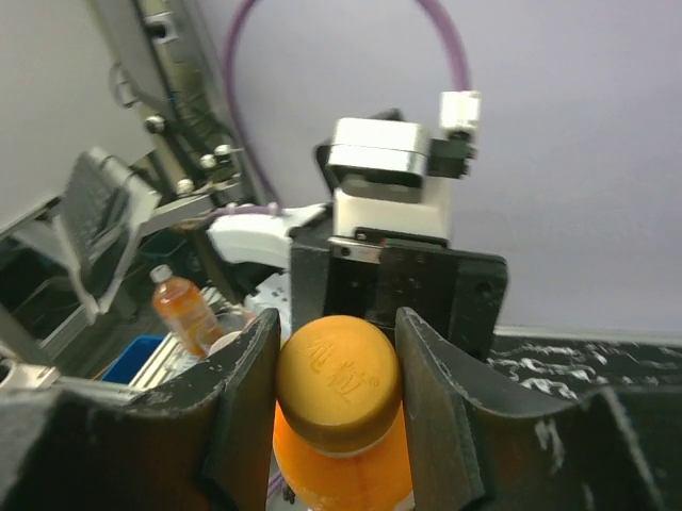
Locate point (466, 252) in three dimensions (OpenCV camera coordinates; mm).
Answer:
(58, -3, 201)

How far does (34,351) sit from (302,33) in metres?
1.98

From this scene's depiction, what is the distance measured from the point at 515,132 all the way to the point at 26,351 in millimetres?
2139

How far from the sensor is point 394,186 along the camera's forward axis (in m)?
0.19

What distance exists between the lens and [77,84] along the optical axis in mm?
2043

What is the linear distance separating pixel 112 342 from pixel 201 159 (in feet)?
4.67

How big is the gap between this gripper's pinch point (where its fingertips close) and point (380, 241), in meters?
0.08

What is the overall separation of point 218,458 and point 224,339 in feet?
2.31

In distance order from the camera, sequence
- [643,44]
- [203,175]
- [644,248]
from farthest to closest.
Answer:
1. [203,175]
2. [644,248]
3. [643,44]

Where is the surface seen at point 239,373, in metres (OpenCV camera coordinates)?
(-0.022, 0.024, 0.087)

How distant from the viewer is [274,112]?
2.223ft

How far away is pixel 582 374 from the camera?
649mm

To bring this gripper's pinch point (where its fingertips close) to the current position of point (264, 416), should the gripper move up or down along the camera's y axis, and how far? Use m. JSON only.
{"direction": "down", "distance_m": 0.021}

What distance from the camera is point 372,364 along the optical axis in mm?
123

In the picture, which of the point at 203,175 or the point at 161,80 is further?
the point at 203,175

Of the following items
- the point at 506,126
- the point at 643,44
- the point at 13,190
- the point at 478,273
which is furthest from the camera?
the point at 13,190

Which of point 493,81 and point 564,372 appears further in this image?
point 564,372

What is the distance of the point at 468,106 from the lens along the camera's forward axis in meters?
0.18

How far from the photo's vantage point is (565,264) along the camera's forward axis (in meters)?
0.69

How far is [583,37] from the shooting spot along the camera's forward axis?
50.1cm

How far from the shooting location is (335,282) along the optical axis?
8.66 inches

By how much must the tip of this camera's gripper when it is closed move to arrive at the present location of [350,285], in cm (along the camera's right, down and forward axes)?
(0.4, -0.5, 7.7)

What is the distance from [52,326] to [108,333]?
266mm

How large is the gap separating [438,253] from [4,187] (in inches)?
87.11

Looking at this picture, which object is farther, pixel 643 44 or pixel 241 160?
pixel 241 160

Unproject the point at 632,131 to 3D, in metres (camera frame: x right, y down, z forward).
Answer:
(0.380, -0.170, 0.546)

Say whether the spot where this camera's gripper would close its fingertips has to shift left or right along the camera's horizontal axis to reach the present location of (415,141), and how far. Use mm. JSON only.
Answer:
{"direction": "right", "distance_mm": 30}
